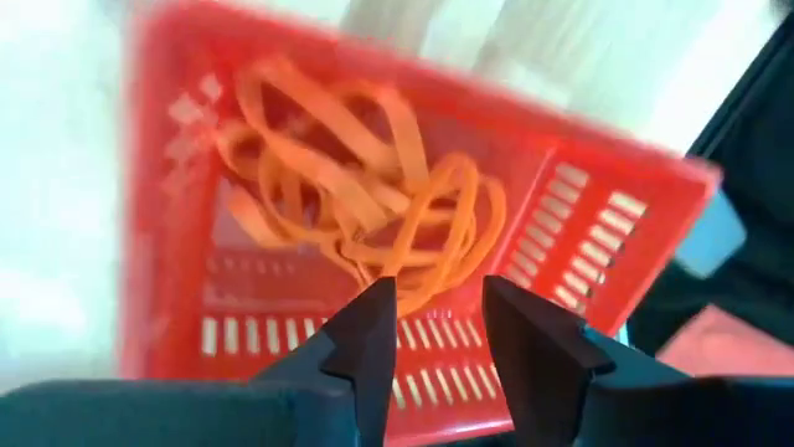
- How far left/right must the TCP travel to sit in line with the red basket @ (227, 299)? No need to be exact.
- left 3 inches
- To point my fingers straight at the red basket, up or down in my image?
- down
